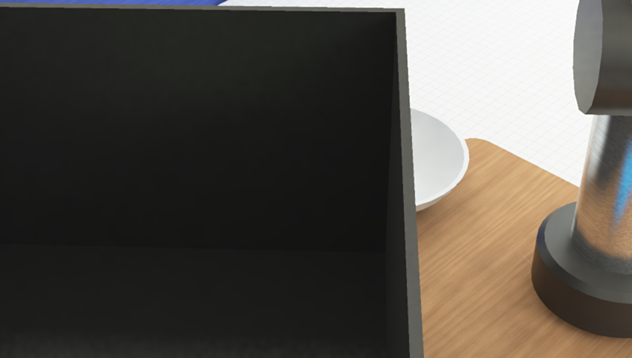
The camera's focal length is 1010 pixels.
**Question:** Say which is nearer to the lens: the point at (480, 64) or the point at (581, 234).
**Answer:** the point at (581, 234)

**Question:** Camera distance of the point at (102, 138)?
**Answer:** 0.584 m

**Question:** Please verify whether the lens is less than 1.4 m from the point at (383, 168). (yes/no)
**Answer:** yes

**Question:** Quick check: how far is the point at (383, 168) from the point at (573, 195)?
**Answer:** 0.160 m

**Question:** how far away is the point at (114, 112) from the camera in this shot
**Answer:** 0.573 m

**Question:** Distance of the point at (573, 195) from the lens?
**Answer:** 0.677 m

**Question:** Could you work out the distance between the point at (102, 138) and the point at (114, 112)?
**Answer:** 0.020 m

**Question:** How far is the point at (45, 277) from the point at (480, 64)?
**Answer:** 0.385 m

